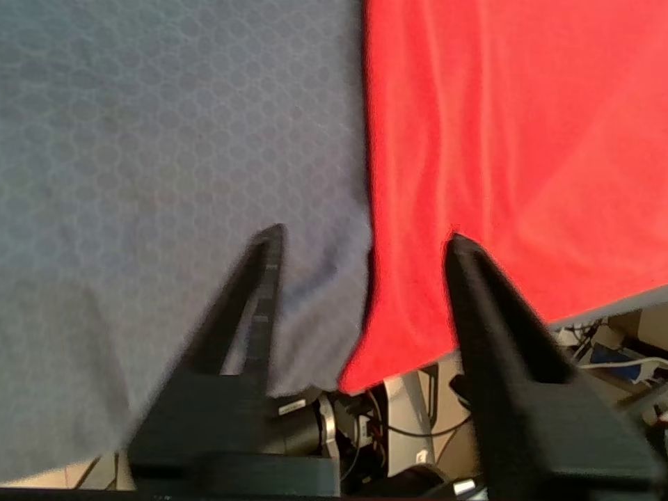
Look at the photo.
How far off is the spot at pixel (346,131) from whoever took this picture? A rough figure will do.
0.19 m.
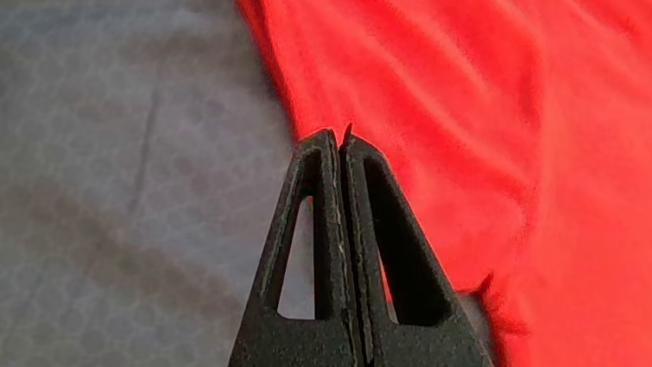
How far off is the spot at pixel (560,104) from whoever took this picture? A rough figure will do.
0.27 m.
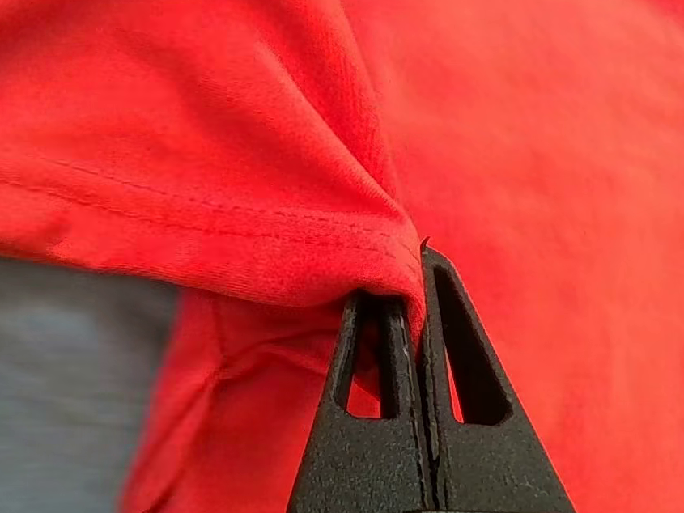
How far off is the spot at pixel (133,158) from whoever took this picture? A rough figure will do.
0.12 m.
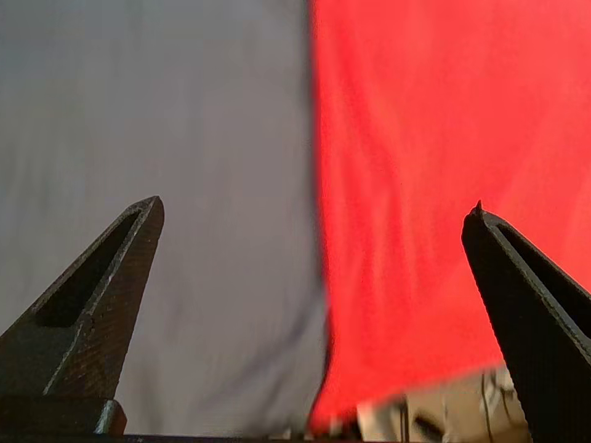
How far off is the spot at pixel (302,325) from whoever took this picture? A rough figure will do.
0.26 m.
